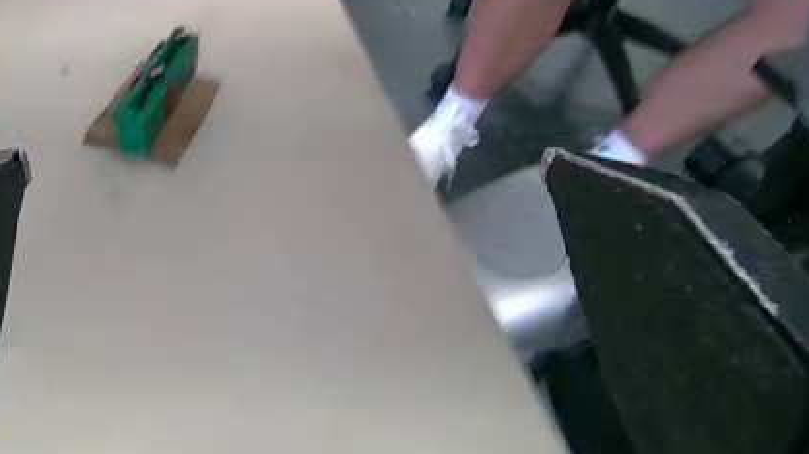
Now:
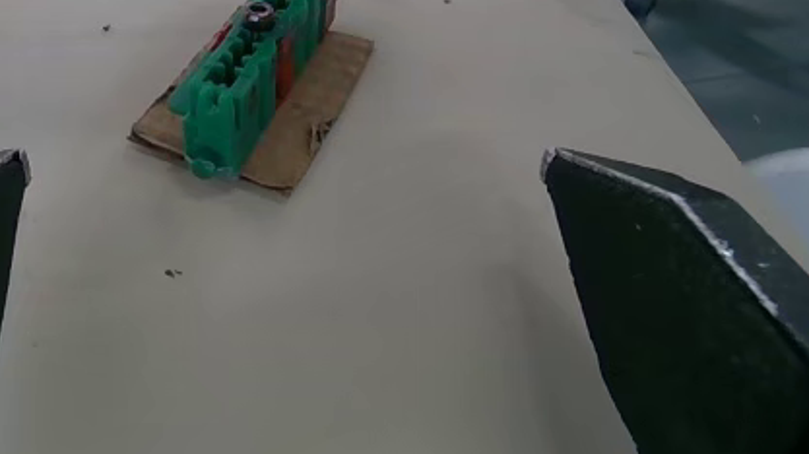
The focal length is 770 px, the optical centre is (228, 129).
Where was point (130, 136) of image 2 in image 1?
[85, 138]
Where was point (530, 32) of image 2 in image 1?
[316, 80]
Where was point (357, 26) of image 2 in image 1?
[211, 72]
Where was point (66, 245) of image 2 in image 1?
[51, 189]
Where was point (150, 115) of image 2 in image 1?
[96, 125]
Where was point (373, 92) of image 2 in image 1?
[222, 113]
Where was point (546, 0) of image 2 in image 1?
[328, 62]
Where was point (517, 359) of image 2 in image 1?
[283, 238]
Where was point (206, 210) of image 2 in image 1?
[127, 172]
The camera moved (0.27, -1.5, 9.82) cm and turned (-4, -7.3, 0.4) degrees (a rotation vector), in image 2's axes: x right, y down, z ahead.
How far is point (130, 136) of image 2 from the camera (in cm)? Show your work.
Match in image 1: (85, 138)
Lens distortion: small
Corrected for the turn = (85, 138) rotated by (4, 7.3, -0.4) degrees = (184, 85)
Disparity in x = 184 − 130 = 54 px
Pixels from centre = 184 − 228 = -44 px
Depth = (focal length × move right − pixels from centre × move ahead) ÷ disparity = (770 × 0.27 − (-44) × 9.82) ÷ 54 = (207.9 − (-432.08)) ÷ 54 = 639.98 ÷ 54 = 11.9 cm
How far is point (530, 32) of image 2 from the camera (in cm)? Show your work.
Match in image 1: (316, 80)
Lens distortion: small
Corrected for the turn = (316, 80) rotated by (4, 7.3, -0.4) degrees = (418, 23)
Disparity in x = 418 − 530 = -112 px
Pixels from centre = 418 − 228 = 190 px
Depth = (focal length × move right − pixels from centre × move ahead) ÷ disparity = (770 × 0.27 − 190 × 9.82) ÷ (-112) = (207.9 − 1865.8) ÷ (-112) = -1657.9 ÷ (-112) = 14.8 cm
